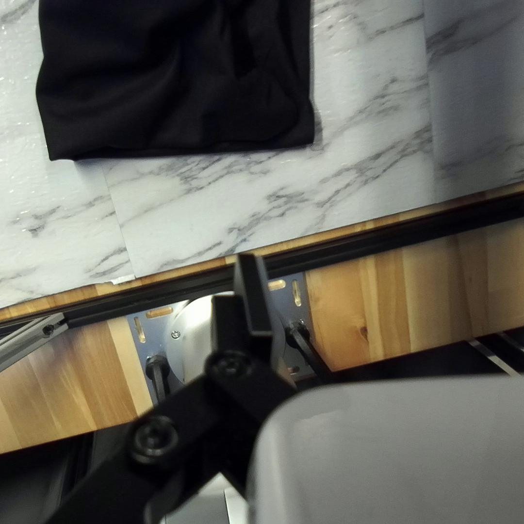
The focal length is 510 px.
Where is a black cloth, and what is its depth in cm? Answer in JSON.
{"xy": [174, 77], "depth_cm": 42.4}
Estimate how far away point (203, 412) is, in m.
0.101
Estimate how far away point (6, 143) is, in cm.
45.5
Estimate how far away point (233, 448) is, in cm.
10.7
